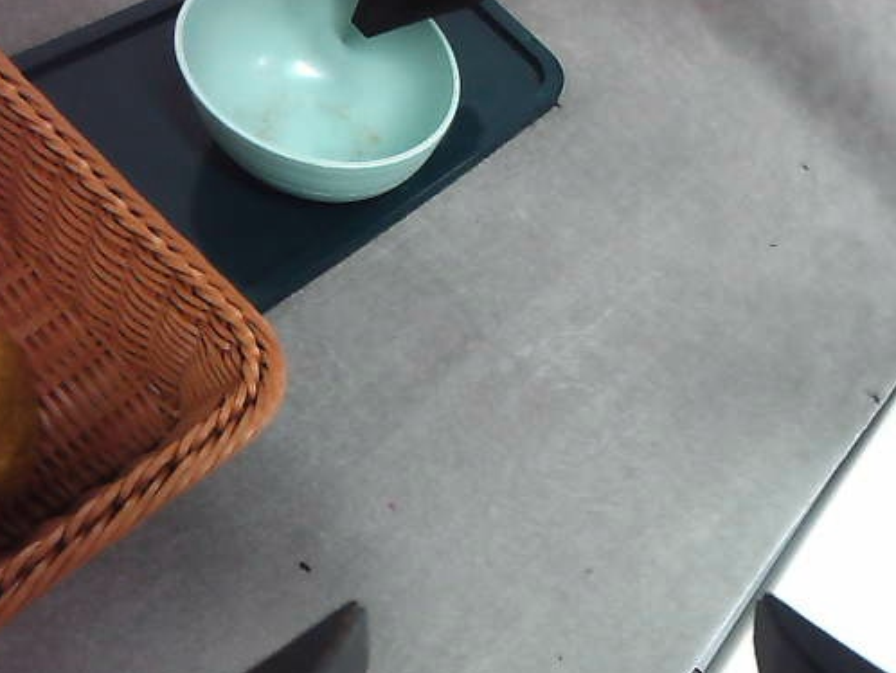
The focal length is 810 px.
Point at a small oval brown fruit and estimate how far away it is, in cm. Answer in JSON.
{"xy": [4, 380], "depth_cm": 28.0}
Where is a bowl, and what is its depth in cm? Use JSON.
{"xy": [331, 114], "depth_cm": 41.8}
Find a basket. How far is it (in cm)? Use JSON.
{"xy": [157, 366], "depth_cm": 32.8}
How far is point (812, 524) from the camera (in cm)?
41.5
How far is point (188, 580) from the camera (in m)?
0.32
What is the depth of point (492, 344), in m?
0.40
